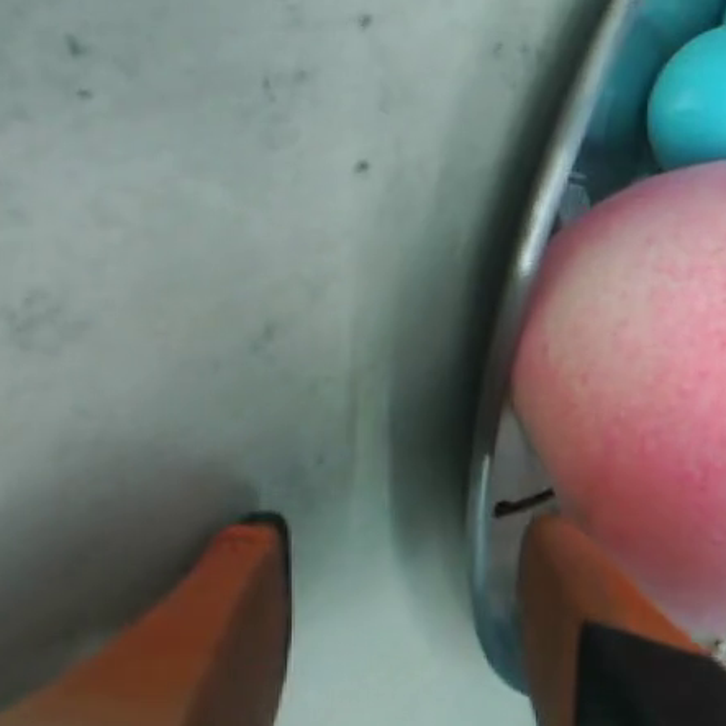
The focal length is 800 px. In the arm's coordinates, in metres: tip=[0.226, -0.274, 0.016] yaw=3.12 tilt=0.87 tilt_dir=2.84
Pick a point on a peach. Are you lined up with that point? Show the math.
Peach: pixel (715, 377)
Where the gripper would land if lowered vertically: (317, 508)
Gap right in the picture ≈ 0.031 m
Gap up in the picture ≈ 0.031 m
Picture right, in the arm's axes = (cos(yaw), sin(yaw)) = (cos(3.12), sin(3.12)) = (-1.000, 0.022)
Picture up, in the arm's axes = (-sin(yaw), cos(yaw)) = (-0.022, -1.000)
Move = gap right × picture right + gap up × picture up = 0.031 × (-1.000, 0.022) + 0.031 × (-0.022, -1.000) = (-0.032, -0.030) m
New position = tip + move = (0.226, -0.274) + (-0.032, -0.030) = (0.194, -0.304) m
Distance to move = √((-0.032)² + (-0.030)²) = 0.044 m
Lined up (within 0.02 m)? 0.044 ≥ 0.02, so no
